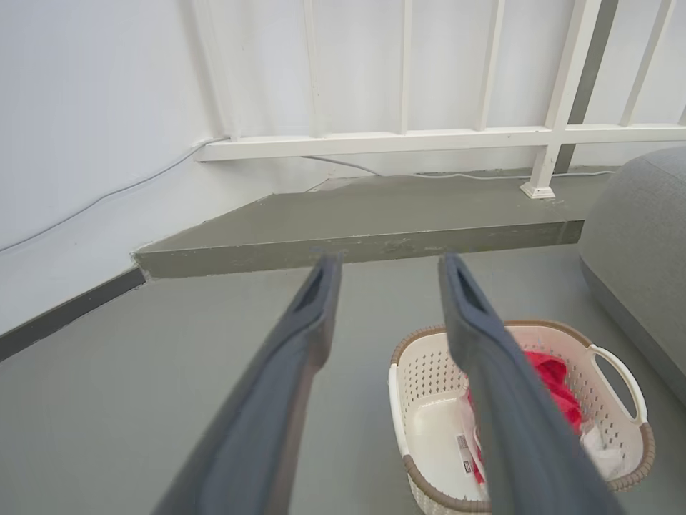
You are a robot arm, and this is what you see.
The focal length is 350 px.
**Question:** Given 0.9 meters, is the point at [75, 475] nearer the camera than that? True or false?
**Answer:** True

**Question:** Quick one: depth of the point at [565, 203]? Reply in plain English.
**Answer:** Relative to the camera, the point at [565, 203] sits at a depth of 0.864 meters.

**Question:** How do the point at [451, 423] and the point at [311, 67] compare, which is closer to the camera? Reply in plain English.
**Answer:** Of the point at [451, 423] and the point at [311, 67], the lower depth value goes to the point at [451, 423].

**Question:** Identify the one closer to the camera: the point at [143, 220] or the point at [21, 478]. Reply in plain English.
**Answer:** For the point at [143, 220] versus the point at [21, 478], closer to the camera is the point at [21, 478].

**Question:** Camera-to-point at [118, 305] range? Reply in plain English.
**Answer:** The depth of the point at [118, 305] is 0.772 meters.

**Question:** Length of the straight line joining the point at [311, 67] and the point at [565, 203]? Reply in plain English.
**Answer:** The point at [311, 67] and the point at [565, 203] are 0.716 meters apart.

